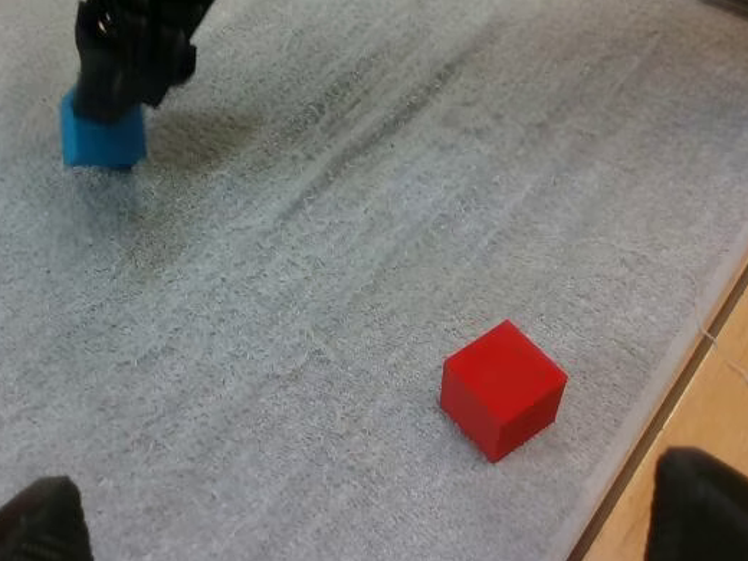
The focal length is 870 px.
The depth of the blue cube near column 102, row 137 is 0.497 meters.
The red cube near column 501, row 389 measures 0.053 meters across.
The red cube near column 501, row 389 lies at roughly 0.385 meters from the camera.
